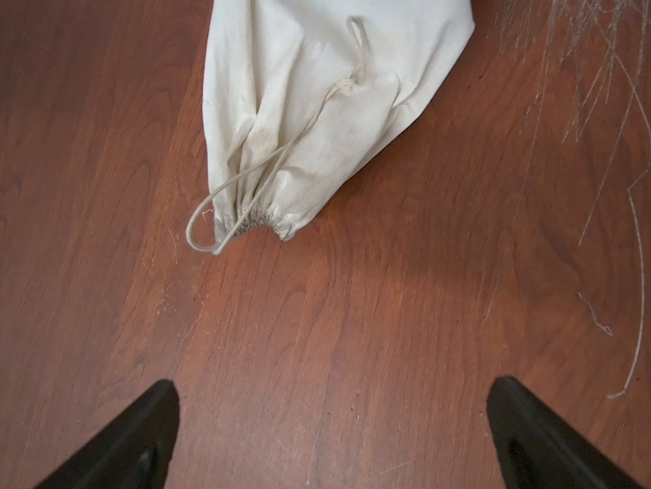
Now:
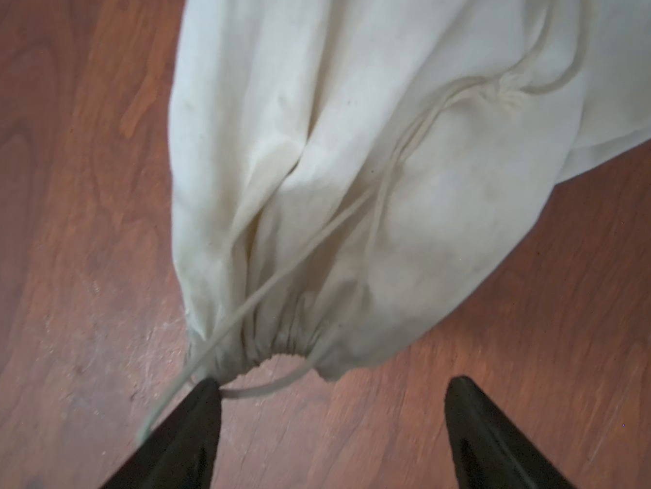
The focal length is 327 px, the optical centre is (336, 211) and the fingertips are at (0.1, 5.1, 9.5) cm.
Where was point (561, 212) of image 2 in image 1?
[436, 154]
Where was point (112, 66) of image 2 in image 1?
[188, 123]
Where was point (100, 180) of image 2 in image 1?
[181, 179]
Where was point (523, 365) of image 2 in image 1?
[427, 254]
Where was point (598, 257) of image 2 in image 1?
[465, 178]
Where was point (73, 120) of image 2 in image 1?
[169, 152]
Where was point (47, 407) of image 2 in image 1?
[150, 309]
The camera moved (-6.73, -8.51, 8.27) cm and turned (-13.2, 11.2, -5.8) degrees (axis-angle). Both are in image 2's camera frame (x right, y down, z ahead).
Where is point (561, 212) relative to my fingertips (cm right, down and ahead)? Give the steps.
In image 1: (436, 154)
Lens distortion: small
Without the rotation = (436, 154) rotated by (13.2, -11.2, 5.8) degrees = (382, 84)
Parallax in x = 382 − 561 = -179 px
Pixels from centre = 382 − 336 = 46 px
Depth = (focal length × move right − pixels from centre × move ahead) ÷ parallax = (327 × (-6.73) − 46 × 8.27) ÷ (-179) = (-2200.71 − 380.42) ÷ (-179) = -2581.13 ÷ (-179) = 14.4 cm
Right of the camera = (x − centre x) × depth ÷ focal length = (561 − 336) × 14.4 ÷ 327 = 9.9 cm
Down from the camera = (y − centre y) × depth ÷ focal length = (212 − 211) × 14.4 ÷ 327 = 0.0 cm
Offset = (right, down, depth) − fingertips = (9.9, 0.0, 14.4) − (0.1, 5.1, 9.5) = (9.8, -5.1, 4.9) cm
Would closing now pinch that exact spot? no
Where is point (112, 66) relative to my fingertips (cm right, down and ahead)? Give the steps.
In image 1: (188, 123)
Lens distortion: small
Without the rotation = (188, 123) rotated by (13.2, -11.2, 5.8) degrees = (96, -5)
Parallax in y = -5 − 66 = -71 px
Pixels from centre = -5 − 211 = -216 px
Depth = (focal length × move down − pixels from centre × move ahead) ÷ parallax = (327 × (-8.51) − (-216) × 8.27) ÷ (-71) = (-2782.77 − (-1786.32)) ÷ (-71) = -996.45 ÷ (-71) = 14.0 cm
Right of the camera ≈ -9.6 cm
Down from the camera ≈ -5.7 cm
Offset = (right, down, depth) − fingertips = (-9.6, -5.7, 14.0) − (0.1, 5.1, 9.5) = (-9.7, -10.8, 4.5) cm
Would closing now pinch that exact spot? no
